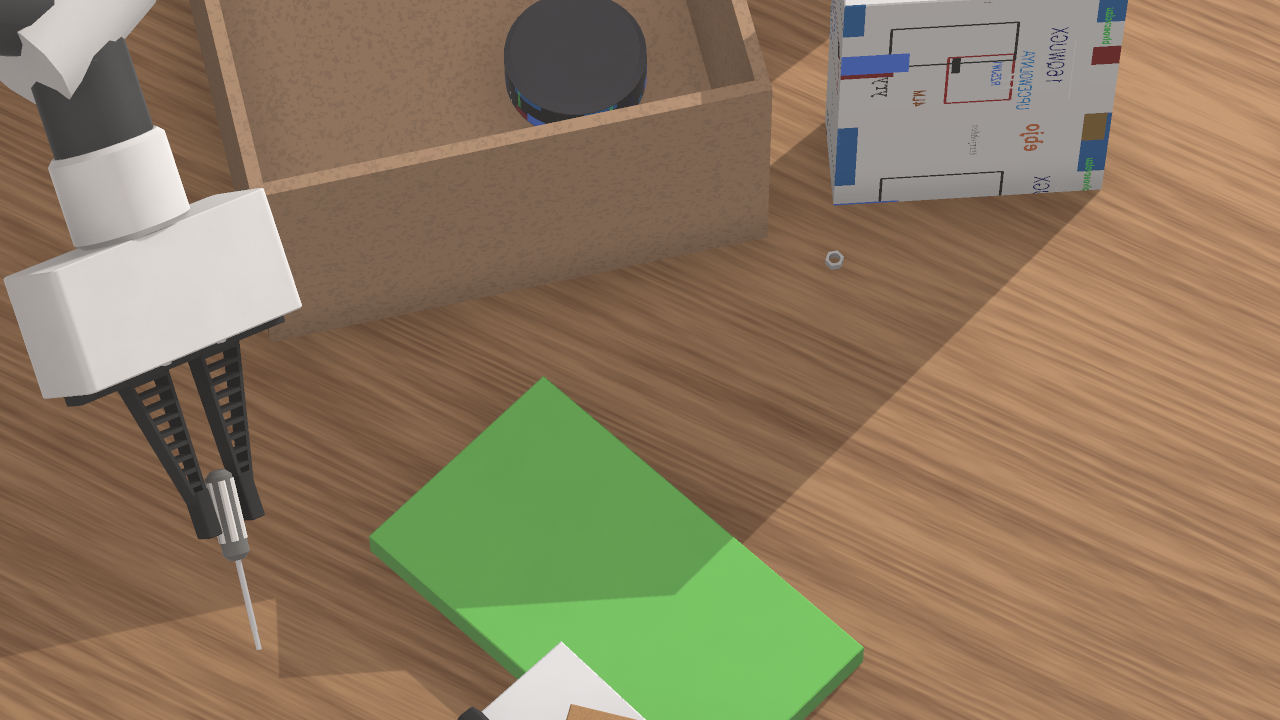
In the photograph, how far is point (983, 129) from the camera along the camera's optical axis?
3248 mm

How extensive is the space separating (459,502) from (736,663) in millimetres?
188

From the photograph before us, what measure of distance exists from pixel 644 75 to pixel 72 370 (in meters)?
0.666

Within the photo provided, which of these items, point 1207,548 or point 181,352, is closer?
point 181,352

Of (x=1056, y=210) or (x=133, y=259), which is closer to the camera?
(x=133, y=259)

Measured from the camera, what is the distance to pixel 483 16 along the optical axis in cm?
337.5

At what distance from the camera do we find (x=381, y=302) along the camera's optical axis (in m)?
3.263

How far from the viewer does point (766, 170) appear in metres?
3.235

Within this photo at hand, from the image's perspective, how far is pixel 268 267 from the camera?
280.8 centimetres

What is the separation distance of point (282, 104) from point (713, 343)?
303 mm

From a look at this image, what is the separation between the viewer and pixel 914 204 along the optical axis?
10.879 ft

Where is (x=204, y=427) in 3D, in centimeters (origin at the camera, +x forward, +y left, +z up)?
(324.7, 25.3, -3.9)

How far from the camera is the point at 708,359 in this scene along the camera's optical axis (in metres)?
3.267

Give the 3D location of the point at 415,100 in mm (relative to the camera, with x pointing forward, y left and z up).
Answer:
(3347, 134, 155)

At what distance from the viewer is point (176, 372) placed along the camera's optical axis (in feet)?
10.709

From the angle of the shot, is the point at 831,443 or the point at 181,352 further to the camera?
the point at 831,443

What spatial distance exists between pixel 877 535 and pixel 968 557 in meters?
0.054

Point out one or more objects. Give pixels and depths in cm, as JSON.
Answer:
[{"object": "box", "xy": [609, 573], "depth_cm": 317.9}]
